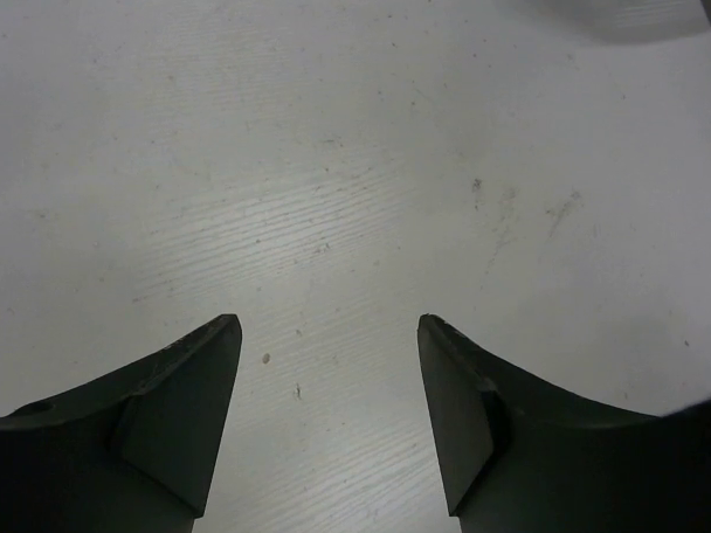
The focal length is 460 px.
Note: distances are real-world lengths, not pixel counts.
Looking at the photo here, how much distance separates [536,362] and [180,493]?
11.65 inches

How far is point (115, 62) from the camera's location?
0.259 metres

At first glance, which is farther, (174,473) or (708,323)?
(708,323)

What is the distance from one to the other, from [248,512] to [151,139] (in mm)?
217

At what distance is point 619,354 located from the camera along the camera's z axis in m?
0.369

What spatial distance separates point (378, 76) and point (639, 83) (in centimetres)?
27.8

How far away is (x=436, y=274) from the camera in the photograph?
12.47 inches

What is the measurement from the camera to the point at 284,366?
0.266m

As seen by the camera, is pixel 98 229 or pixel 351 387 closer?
pixel 98 229

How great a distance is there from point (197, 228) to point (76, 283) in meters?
0.069

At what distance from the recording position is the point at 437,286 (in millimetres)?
315

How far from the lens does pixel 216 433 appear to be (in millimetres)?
123

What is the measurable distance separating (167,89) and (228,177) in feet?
0.206

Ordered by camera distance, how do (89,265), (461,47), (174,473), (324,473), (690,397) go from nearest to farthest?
(174,473) < (89,265) < (324,473) < (461,47) < (690,397)

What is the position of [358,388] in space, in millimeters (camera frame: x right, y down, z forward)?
(2, 76, 281)

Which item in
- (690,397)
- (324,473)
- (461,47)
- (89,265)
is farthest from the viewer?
(690,397)

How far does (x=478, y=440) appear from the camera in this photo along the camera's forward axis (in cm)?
8.5

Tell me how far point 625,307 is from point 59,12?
0.448 m

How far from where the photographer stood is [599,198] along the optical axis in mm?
391

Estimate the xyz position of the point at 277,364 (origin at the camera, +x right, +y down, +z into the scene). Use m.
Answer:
(-0.046, 0.057, 0.265)

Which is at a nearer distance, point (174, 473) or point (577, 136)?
point (174, 473)

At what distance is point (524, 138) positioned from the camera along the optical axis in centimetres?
37.0

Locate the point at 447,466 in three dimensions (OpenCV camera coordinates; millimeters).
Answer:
(23, 50, 112)
